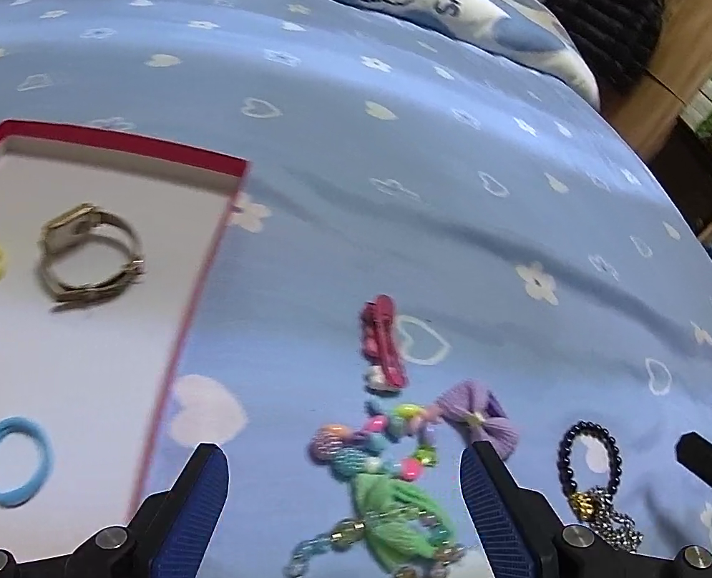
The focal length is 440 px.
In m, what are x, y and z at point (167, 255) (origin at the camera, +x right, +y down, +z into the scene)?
(-0.112, -0.022, 0.248)

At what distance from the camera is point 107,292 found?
0.214 metres

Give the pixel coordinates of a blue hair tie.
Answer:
(13, 471)

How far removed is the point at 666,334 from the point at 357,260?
1.128ft

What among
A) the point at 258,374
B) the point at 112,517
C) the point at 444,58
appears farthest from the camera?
the point at 444,58

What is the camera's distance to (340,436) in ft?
0.665

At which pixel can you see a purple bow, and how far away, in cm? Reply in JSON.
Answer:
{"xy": [484, 422], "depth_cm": 22.6}

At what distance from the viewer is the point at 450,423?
0.760 feet

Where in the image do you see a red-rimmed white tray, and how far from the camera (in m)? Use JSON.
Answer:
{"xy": [200, 265], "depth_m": 0.251}

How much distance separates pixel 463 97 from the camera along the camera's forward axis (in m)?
0.608

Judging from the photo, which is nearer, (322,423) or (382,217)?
(322,423)

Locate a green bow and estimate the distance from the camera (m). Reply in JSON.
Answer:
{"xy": [393, 523], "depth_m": 0.173}

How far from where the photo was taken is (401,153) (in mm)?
418

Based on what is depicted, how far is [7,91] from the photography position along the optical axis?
1.021 feet

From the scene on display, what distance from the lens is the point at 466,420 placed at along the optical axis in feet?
0.756

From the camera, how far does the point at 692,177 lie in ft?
4.904

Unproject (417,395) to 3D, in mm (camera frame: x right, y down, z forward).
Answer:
(34, 58, 240)

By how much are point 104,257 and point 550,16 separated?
4.847 feet

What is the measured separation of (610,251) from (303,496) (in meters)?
0.445

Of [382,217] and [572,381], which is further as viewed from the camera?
[382,217]

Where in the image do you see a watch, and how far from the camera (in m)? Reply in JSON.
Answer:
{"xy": [91, 262], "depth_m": 0.225}

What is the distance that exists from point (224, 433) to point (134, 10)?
639 millimetres

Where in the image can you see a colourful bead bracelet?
(373, 456)
